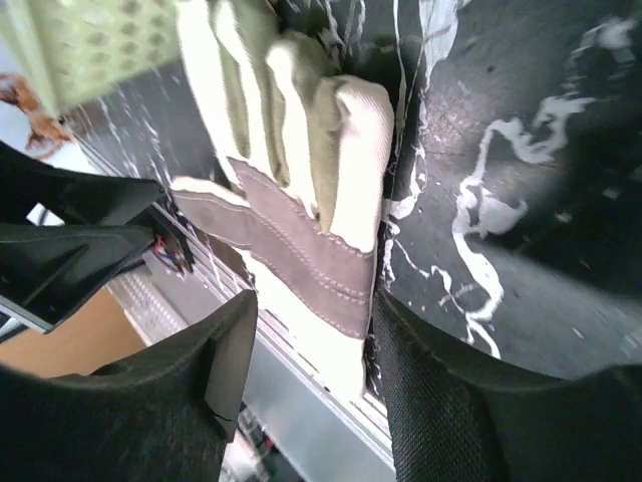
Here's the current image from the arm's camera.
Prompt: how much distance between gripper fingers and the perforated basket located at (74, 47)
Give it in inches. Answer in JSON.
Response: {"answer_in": 5.8}

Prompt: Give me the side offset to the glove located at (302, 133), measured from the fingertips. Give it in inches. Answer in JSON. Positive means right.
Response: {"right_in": -0.2}

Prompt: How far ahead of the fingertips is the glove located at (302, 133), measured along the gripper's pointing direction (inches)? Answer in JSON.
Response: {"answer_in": 2.4}

